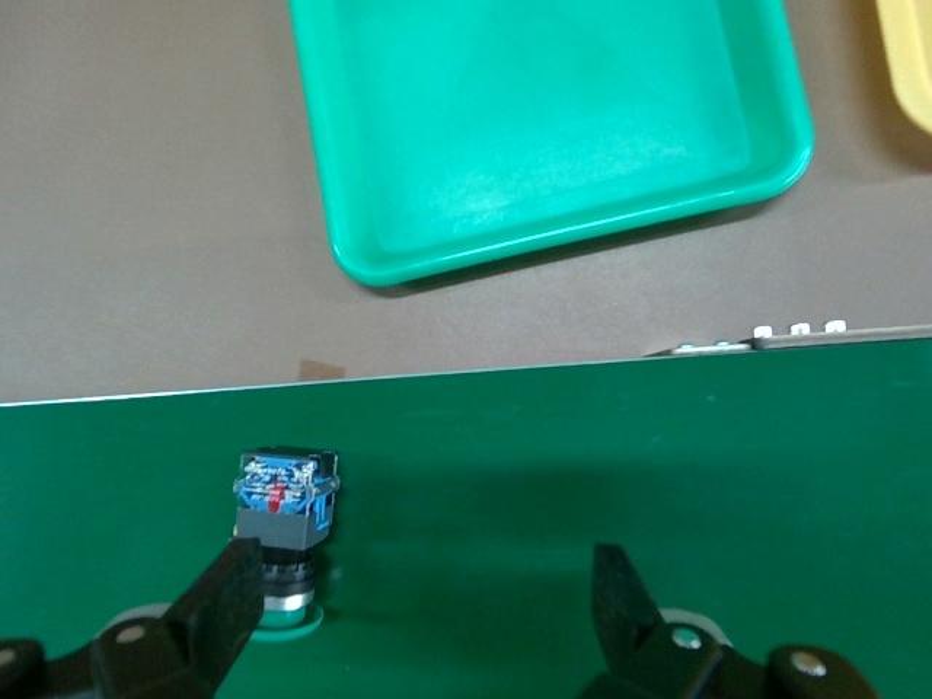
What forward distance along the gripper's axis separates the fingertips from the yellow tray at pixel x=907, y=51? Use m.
about 0.118 meters
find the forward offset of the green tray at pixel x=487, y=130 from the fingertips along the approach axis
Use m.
about 0.180 meters
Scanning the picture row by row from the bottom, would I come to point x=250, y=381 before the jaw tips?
no
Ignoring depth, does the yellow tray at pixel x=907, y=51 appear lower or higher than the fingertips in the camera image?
higher
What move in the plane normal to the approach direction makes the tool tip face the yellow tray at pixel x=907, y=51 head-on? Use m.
0.216 meters to the right, 0.187 meters up
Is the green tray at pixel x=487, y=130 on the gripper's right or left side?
right
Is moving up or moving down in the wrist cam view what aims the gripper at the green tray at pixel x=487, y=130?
up
